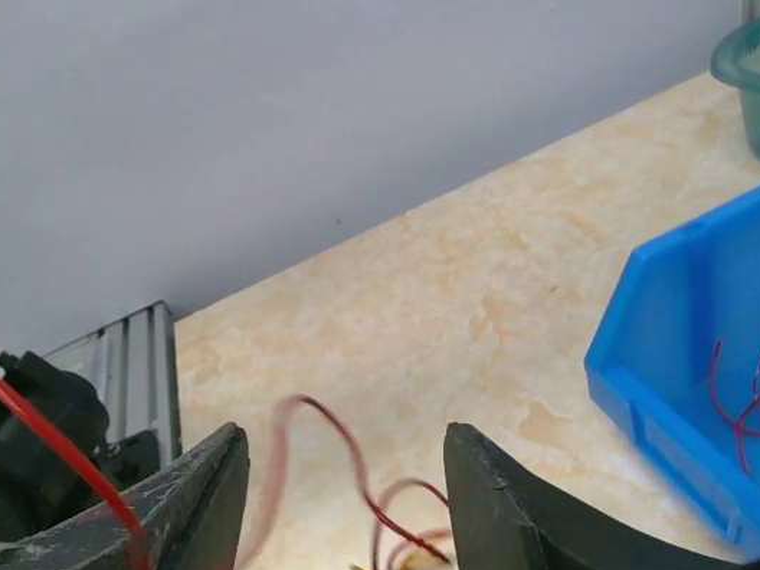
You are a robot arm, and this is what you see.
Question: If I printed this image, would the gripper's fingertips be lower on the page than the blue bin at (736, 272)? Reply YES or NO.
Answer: YES

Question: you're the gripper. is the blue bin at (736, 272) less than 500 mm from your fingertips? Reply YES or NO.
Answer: YES

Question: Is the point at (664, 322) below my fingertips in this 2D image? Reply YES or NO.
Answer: NO

